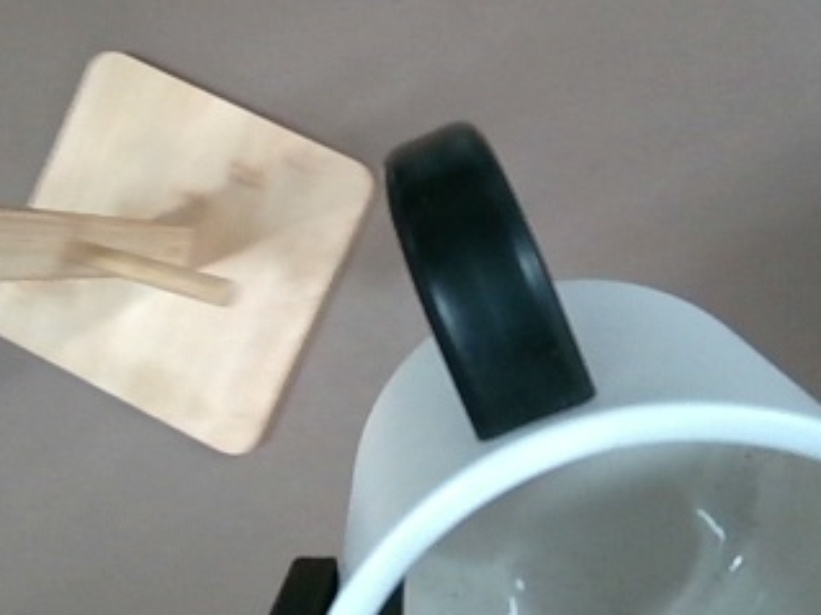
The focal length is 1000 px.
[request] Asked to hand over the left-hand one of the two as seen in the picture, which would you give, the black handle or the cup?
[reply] The black handle
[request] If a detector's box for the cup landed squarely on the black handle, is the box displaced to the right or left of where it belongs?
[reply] Left
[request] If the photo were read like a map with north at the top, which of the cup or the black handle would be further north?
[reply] The black handle
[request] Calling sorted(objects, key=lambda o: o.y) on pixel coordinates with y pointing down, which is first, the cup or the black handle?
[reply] The black handle
